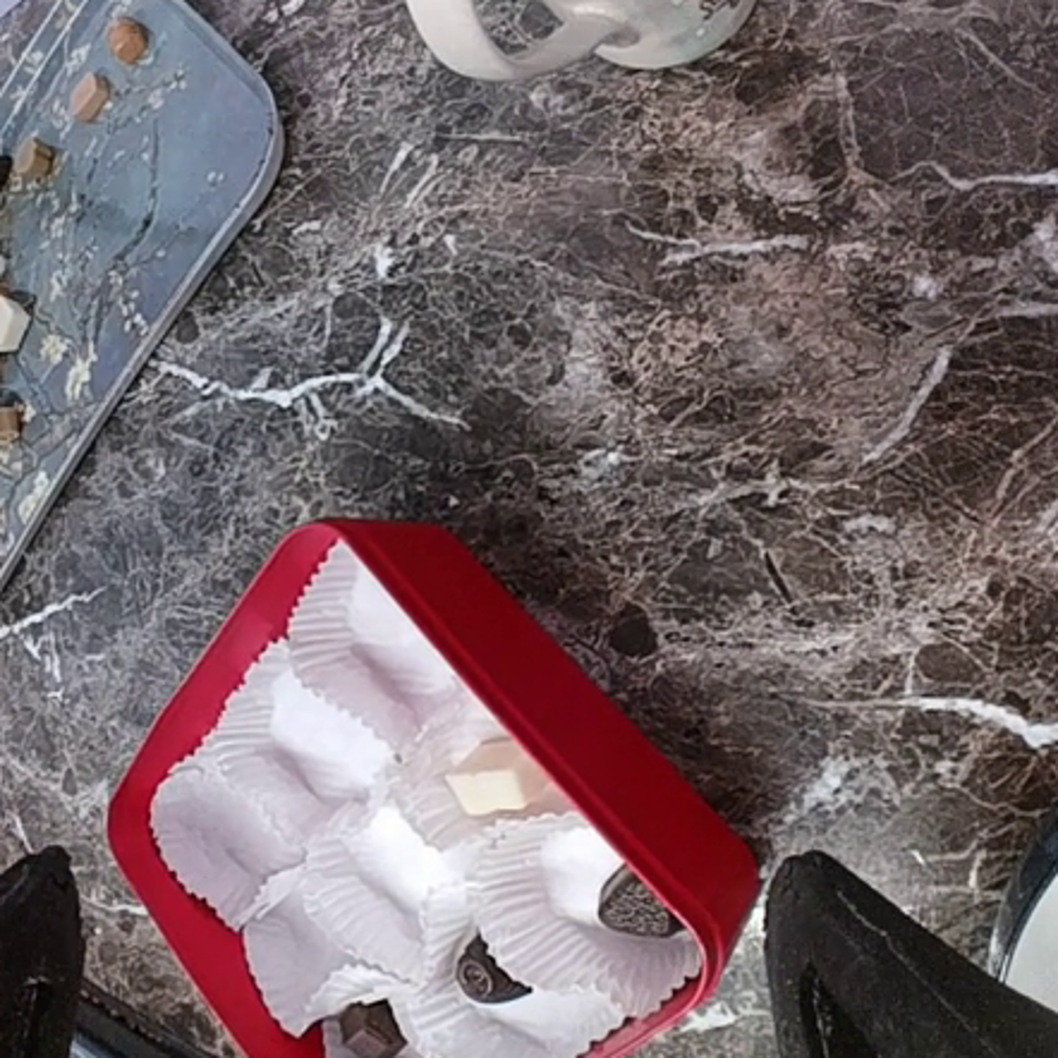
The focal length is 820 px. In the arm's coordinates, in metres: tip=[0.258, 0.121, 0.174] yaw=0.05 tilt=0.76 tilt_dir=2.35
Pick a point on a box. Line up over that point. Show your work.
Box: at (635, 759)
Where the gripper would land: (716, 708)
Offset right in the image ≈ -0.020 m
Offset up in the image ≈ -0.013 m
Image right, in the arm's axes = (cos(yaw), sin(yaw)) = (cos(0.05), sin(0.05)) = (0.999, 0.050)
Image up, in the arm's axes = (-sin(yaw), cos(yaw)) = (-0.050, 0.999)
Move = offset right * image right + offset up * image up = -0.020 * (0.999, 0.050) + (-0.013) * (-0.050, 0.999) = (-0.019, -0.014) m
New position = tip + move = (0.258, 0.121) + (-0.019, -0.014) = (0.239, 0.107) m
Distance to move = sqrt((-0.019)^2 + (-0.014)^2) = 0.024 m
Lined up already (within 0.02 m)? 0.024 >= 0.02, so no
